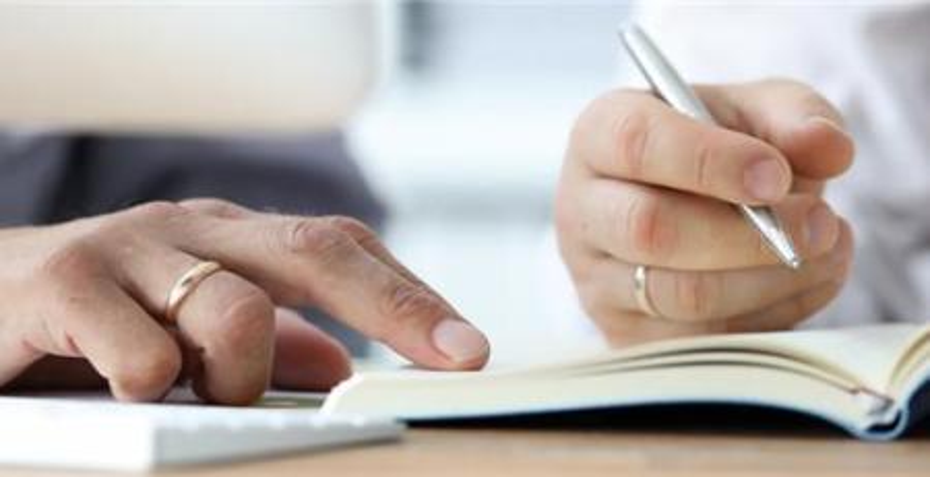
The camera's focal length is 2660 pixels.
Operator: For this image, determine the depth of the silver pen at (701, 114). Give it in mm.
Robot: 890
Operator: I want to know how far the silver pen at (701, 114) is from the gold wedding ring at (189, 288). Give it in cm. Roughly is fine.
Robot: 20
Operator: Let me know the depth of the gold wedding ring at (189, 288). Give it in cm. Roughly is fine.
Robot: 79
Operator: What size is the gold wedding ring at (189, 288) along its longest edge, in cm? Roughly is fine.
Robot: 2
